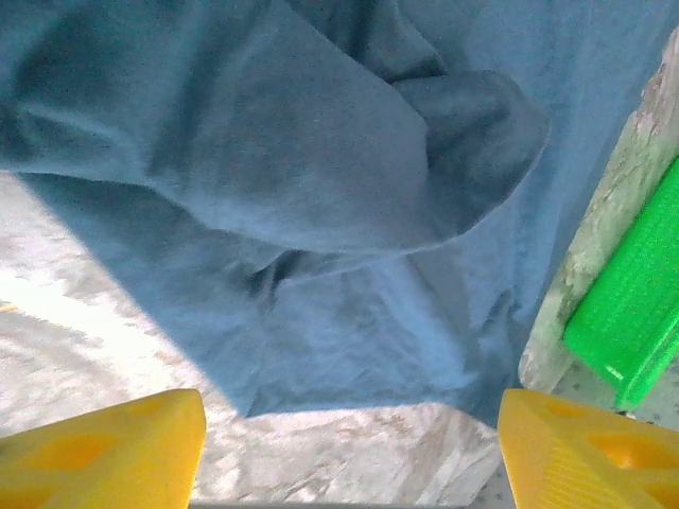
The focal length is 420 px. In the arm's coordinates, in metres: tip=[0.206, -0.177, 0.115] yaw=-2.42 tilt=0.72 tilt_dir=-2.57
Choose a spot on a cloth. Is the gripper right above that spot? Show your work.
Cloth: pixel (335, 191)
Spot straight below the gripper: (179, 244)
Gap right in the picture ≈ 0.034 m
Gap up in the picture ≈ 0.029 m
Picture right, in the arm's axes = (cos(yaw), sin(yaw)) = (cos(-2.42), sin(-2.42)) = (-0.751, -0.661)
Picture up, in the arm's axes = (-sin(yaw), cos(yaw)) = (0.661, -0.751)
Move = gap right · picture right + gap up · picture up = 0.034 · (-0.751, -0.661) + 0.029 · (0.661, -0.751) = (-0.006, -0.044) m
New position = tip + move = (0.206, -0.177) + (-0.006, -0.044) = (0.200, -0.221) m
Distance to move = √((-0.006)² + (-0.044)²) = 0.044 m
Lined up (within 0.02 m)? 0.044 ≥ 0.02, so no
